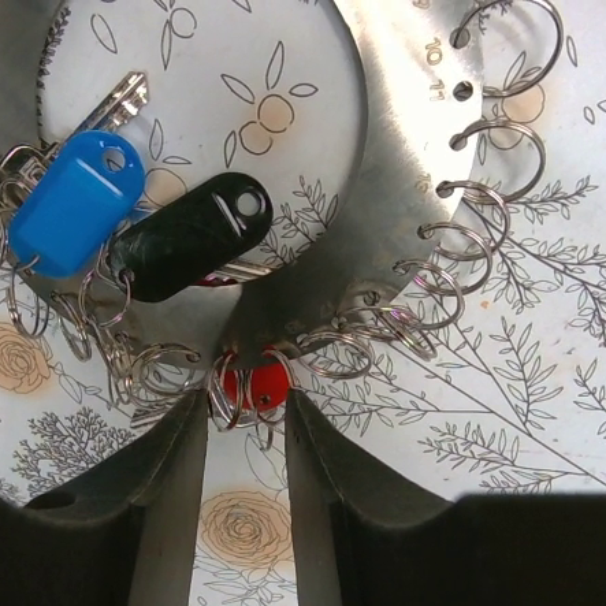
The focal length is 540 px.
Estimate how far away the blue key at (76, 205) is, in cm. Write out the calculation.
Real span ≈ 2.2 cm
Endpoints: (41, 180), (112, 231)
Span in pixels = sqrt((112 - 41)^2 + (231 - 180)^2) = 87 px
Distance = focal length * real span / span in pixels = 540 * 2.2 / 87 = 13.7 cm
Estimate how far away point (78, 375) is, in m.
0.182
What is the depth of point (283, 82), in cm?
13.5
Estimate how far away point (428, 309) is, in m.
0.156
